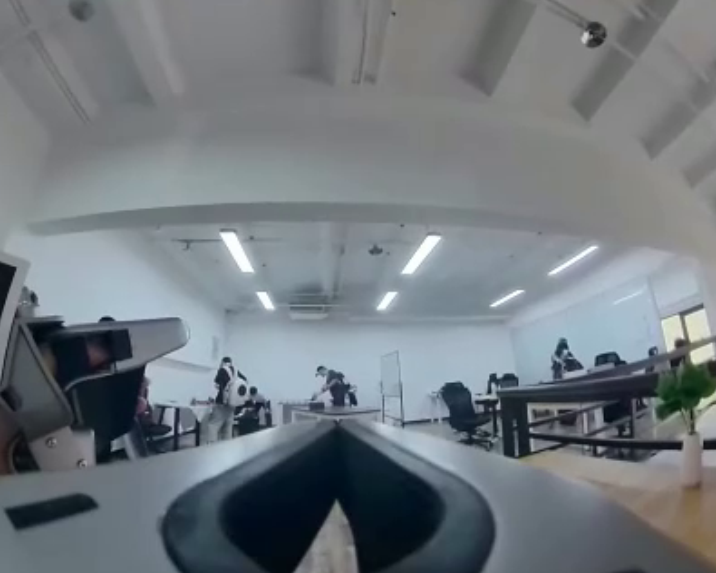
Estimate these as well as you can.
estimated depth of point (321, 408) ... 360 cm
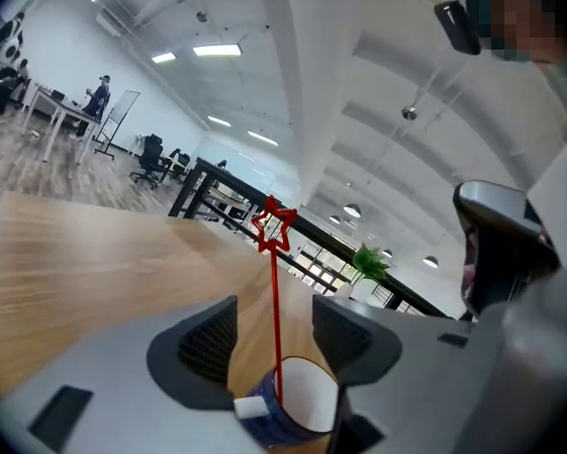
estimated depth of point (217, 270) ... 37 cm
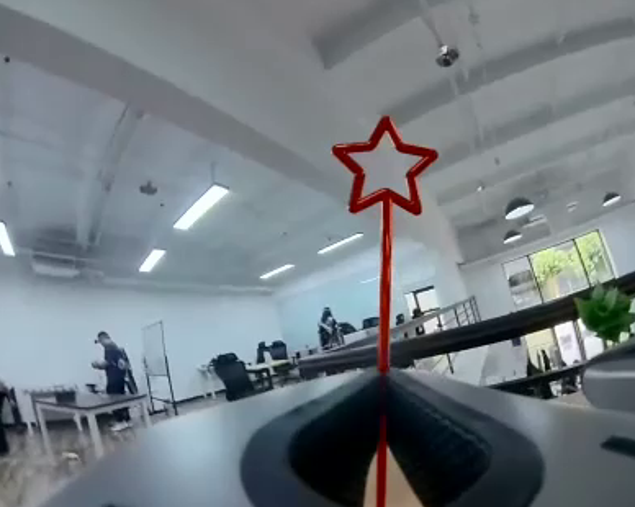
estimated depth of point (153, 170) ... 318 cm
